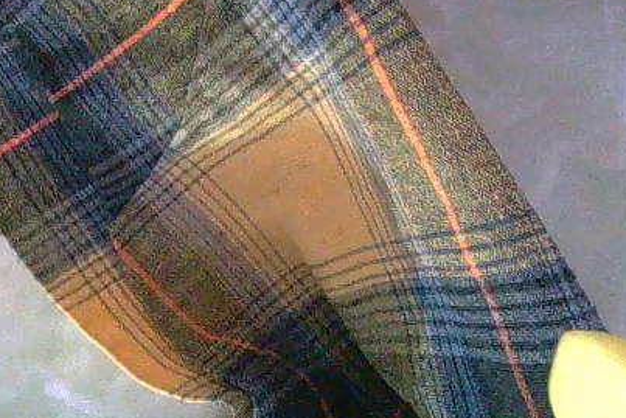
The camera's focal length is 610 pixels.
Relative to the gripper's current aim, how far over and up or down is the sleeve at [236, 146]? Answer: 0.003 metres to the left, 0.003 metres up.
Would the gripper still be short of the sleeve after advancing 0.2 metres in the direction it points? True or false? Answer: False.
